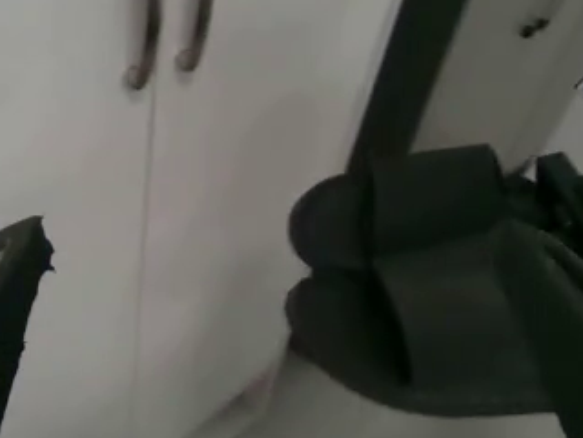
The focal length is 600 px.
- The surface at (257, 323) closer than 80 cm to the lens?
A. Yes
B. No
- A.
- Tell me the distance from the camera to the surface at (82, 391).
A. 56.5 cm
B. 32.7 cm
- B.
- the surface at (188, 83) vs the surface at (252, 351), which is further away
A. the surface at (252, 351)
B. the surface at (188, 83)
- A.
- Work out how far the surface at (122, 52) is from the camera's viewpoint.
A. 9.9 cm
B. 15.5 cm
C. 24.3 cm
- C.
